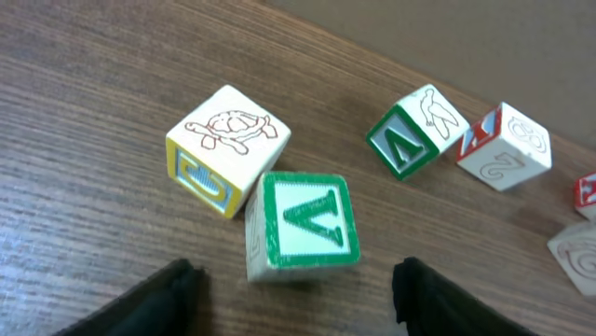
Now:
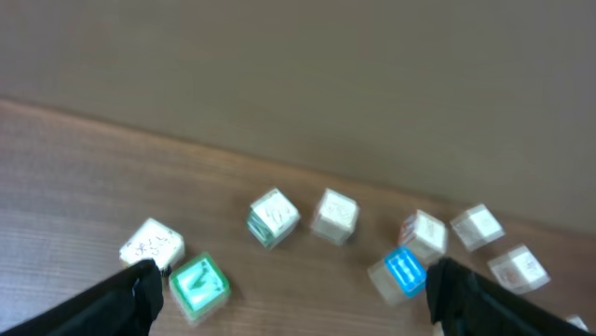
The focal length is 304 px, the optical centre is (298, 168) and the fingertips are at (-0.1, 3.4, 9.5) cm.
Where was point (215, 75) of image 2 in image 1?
out of view
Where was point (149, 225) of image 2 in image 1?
[225, 97]
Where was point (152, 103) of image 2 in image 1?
out of view
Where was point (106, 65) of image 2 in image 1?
out of view
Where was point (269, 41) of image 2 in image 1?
out of view
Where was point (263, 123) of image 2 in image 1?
out of view
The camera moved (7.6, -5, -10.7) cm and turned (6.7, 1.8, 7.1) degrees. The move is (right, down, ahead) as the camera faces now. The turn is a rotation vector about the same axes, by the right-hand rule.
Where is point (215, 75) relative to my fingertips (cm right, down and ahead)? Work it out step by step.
Match in image 1: out of view, so can't triangulate
Depth: about 24.5 cm
Right of the camera: about -6.8 cm
Down from the camera: about -7.6 cm
Offset = (right, down, depth) - fingertips = (-6.8, -7.6, 24.5) - (-0.1, 3.4, 9.5) = (-6.7, -11.0, 15.0) cm
If I closed now, would that point be between the fingertips? no
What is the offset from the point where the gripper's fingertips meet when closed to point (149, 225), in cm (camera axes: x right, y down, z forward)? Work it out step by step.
Match in image 1: (225, 97)
Lens distortion: small
Corrected for the turn = (225, 97) rotated by (-6.7, -1.8, -7.1) degrees = (210, 143)
Shift in y = 143 - 225 = -82 px
Pixels from centre = 143 - 168 = -25 px
Depth = (focal length * move down - pixels from centre * move ahead) / shift = (304 * (-5) - (-25) * (-10.7)) / (-82) = (-1520 - 267.5) / (-82) = -1787.5 / (-82) = 21.8 cm
Right of the camera = (x - centre x) * depth / focal length = (149 - 298) * 21.8 / 304 = -10.7 cm
Down from the camera = (y - centre y) * depth / focal length = (225 - 168) * 21.8 / 304 = 4.1 cm
Offset = (right, down, depth) - fingertips = (-10.7, 4.1, 21.8) - (-0.1, 3.4, 9.5) = (-10.6, 0.7, 12.3) cm
If I closed now, would that point be between the fingertips? no
